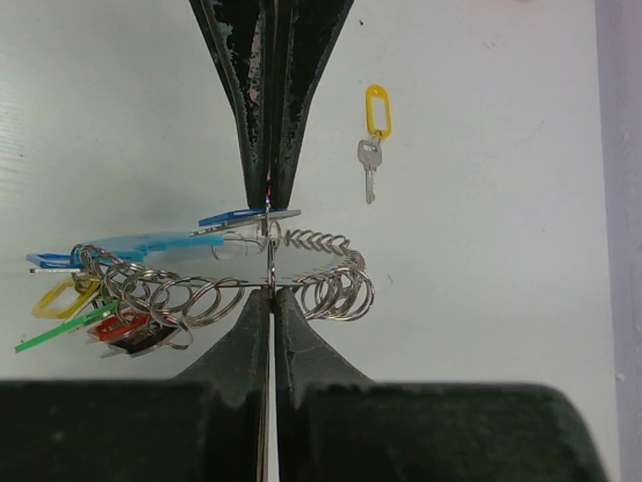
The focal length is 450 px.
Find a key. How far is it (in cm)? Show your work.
Position in the image: (368, 149)
Opposite edges: (369, 141), (369, 203)
Size in the image = 203 - 141 = 62 px
Real size ≈ 5.3 cm
Distance from the camera = focal length * real size / size in the image = 450 * 5.3 / 62 = 38.5 cm
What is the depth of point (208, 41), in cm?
9.9
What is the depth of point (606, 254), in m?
0.575
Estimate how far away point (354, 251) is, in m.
0.356
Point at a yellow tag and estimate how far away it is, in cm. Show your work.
Position in the image: (376, 93)
Opposite edges: (376, 85), (380, 138)
Size in the image = sqrt((380 - 376)^2 + (138 - 85)^2) = 53 px
Real size ≈ 4.7 cm
Distance from the camera = focal length * real size / size in the image = 450 * 4.7 / 53 = 39.9 cm
